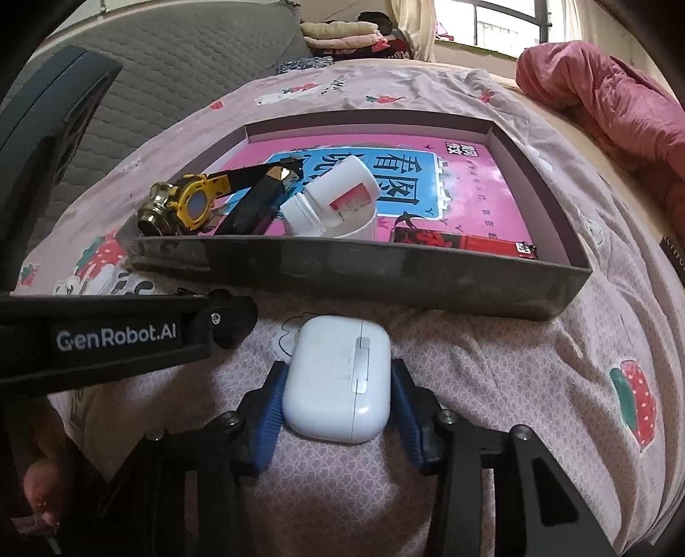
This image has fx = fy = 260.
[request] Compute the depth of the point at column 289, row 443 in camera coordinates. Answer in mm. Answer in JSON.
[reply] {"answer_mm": 93}
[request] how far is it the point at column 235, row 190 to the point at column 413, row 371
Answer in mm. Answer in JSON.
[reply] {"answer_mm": 181}
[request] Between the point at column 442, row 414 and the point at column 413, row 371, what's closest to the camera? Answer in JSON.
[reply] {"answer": "point at column 442, row 414"}
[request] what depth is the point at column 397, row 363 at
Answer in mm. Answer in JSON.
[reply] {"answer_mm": 108}
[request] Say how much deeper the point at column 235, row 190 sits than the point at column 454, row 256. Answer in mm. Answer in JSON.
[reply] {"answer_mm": 93}
